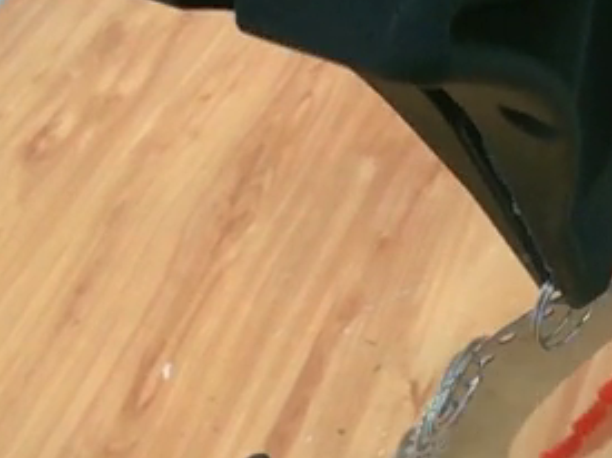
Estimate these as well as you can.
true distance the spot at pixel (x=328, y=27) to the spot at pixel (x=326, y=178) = 21.1 inches
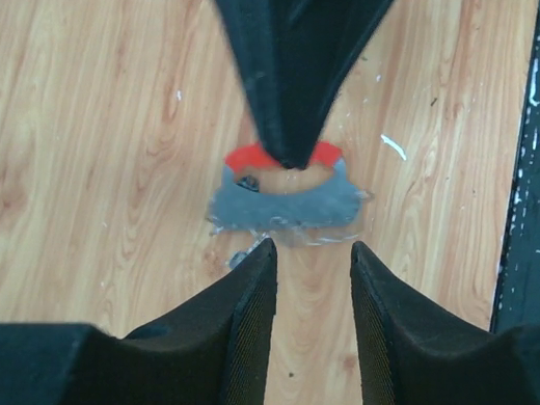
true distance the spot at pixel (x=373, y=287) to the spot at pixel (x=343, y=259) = 13.2 inches
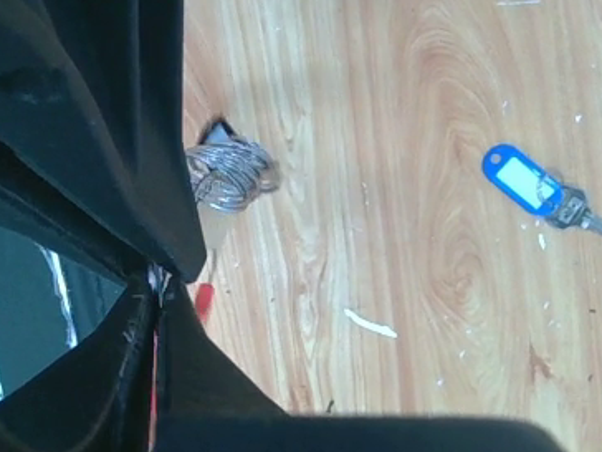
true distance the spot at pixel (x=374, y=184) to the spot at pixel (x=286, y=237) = 2.3 inches
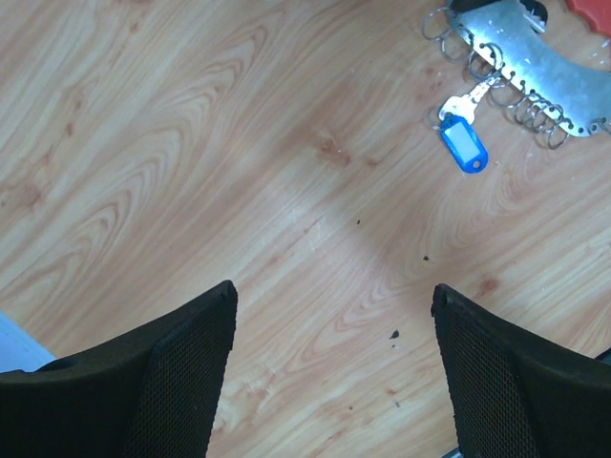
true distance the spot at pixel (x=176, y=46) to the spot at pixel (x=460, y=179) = 9.4 inches
